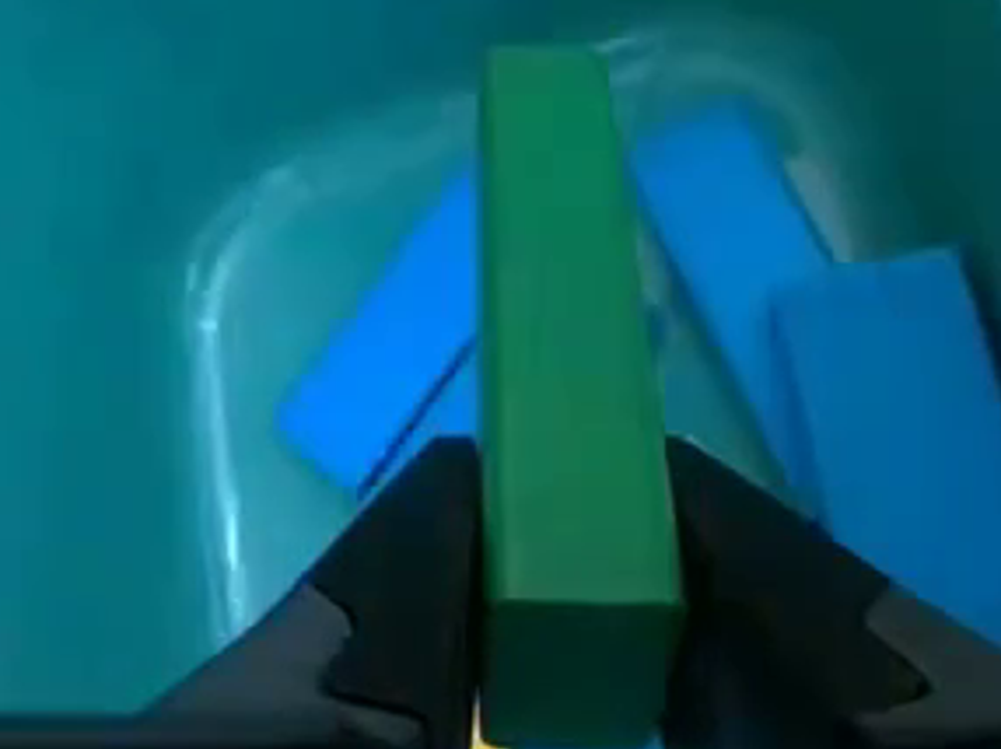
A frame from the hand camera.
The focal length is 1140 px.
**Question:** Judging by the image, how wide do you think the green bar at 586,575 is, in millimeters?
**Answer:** 14 mm.

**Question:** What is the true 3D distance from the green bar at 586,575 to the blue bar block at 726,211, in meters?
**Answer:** 0.130 m.

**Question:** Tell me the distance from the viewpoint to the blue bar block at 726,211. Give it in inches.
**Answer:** 7.9 in.

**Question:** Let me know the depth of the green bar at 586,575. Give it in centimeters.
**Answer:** 8.2 cm.

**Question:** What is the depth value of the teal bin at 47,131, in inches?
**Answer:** 8.2 in.

